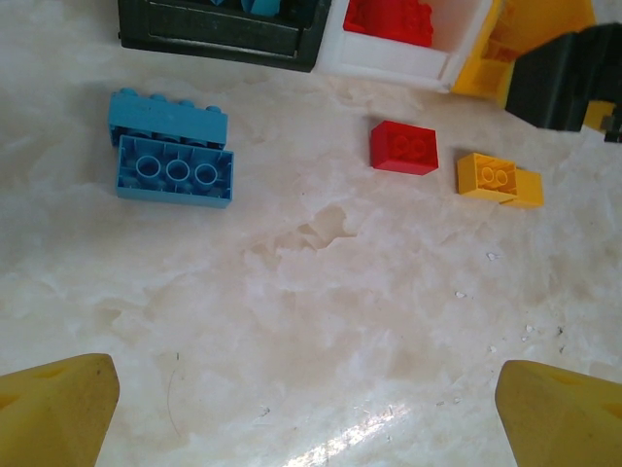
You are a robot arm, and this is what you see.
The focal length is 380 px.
[request] Could you tell me how far apart the point at (159, 102) and the point at (250, 42) really are, in cm? Round it.
[reply] It comes to 7 cm.
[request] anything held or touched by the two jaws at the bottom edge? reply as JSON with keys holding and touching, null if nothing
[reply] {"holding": null, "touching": null}
[request] What's the depth of the red brick seen at (404, 147) in this frame, in cm? Round it.
[reply] Estimated at 29 cm.
[request] Between the red brick seen at (404, 147) and the point at (186, 386), how far is it, in cm? Round it.
[reply] Roughly 22 cm in a straight line.
[request] I'd like to know which is nearer the camera: the point at (186, 386) or the point at (403, 380).
[reply] I'd say the point at (186, 386).
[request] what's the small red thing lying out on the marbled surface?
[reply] a toy building brick
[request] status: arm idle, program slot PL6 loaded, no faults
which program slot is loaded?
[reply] PL6
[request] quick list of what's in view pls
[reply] blue, red and yellow toy bricks, black, white and yellow bins, yellow gripper fingers
